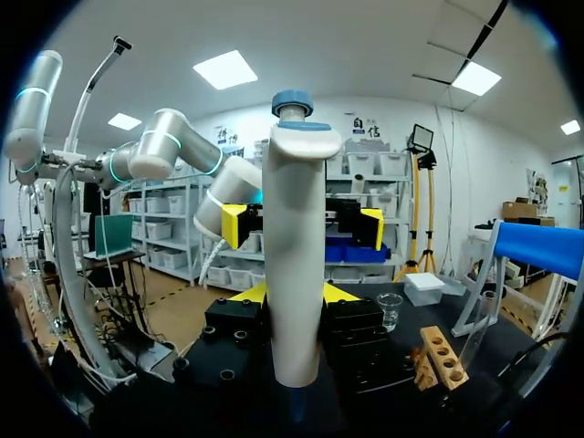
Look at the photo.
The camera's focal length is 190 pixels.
Comparing the surface at (170,337) and the surface at (318,62), the more distant object is the surface at (318,62).
The distance from the camera to the surface at (236,266) is 216 centimeters.
The camera sees the surface at (238,85) at a depth of 205 centimeters.
Comparing the surface at (396,235) with the surface at (207,302), the nearer to the camera is the surface at (207,302).
